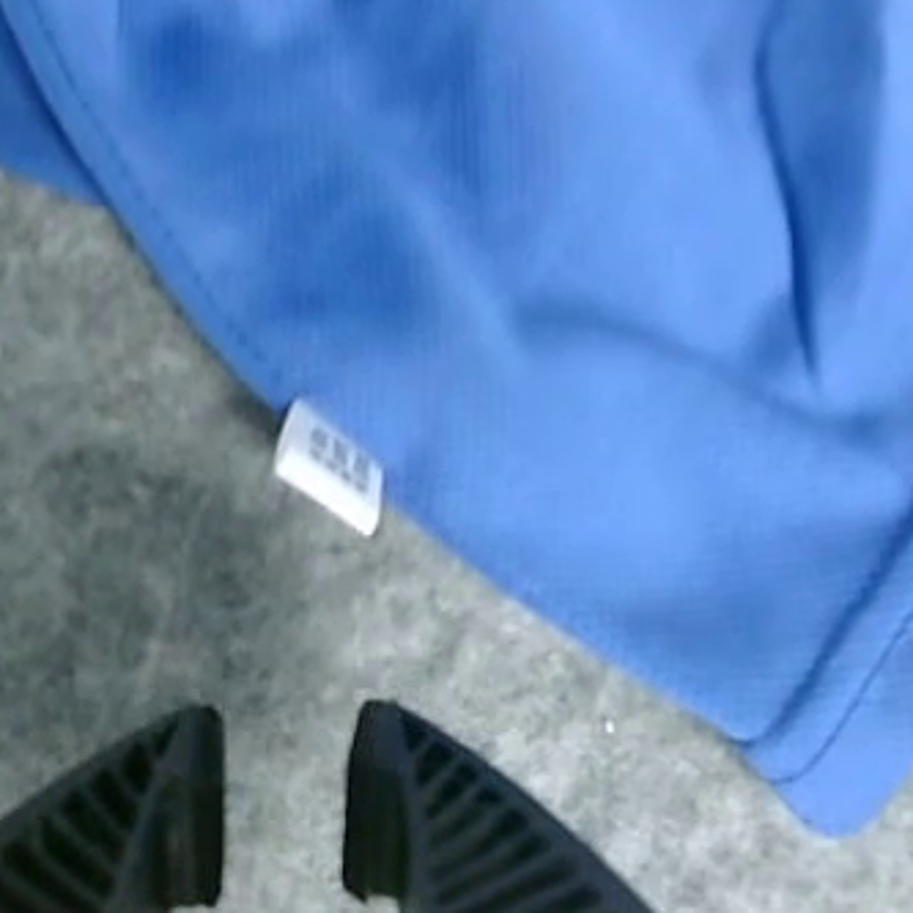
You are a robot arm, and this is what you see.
[request] What would a ruler say the small white tag is, lengthwise in centimetres? Digits only.
[reply] 1.7
[request] The small white tag is how far from the camera in centimetres? Digits only.
[reply] 16.5
[request] Distance of the blue shirt from the lens in centimetres? Digits only.
[reply] 17.9
